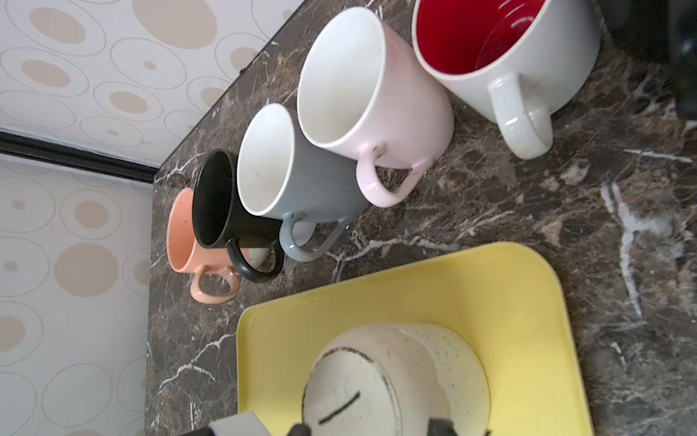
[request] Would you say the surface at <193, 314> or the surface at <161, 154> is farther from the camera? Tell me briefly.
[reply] Farther: the surface at <161, 154>
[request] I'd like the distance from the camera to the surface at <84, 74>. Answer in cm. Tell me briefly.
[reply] I'd say 61.3 centimeters.
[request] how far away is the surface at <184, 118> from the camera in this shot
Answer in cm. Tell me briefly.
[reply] That's 73.4 centimeters.
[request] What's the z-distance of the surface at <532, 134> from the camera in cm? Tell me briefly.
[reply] About 18.0 centimeters from the camera.
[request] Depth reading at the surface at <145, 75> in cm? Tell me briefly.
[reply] Maybe 62.2 centimeters.
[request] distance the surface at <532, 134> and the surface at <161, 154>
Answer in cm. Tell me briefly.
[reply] Best guess: 84.4 centimeters.
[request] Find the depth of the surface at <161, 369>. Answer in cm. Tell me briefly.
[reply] That's 66.1 centimeters.
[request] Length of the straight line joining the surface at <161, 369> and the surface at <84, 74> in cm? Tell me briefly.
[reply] About 48.5 centimeters.
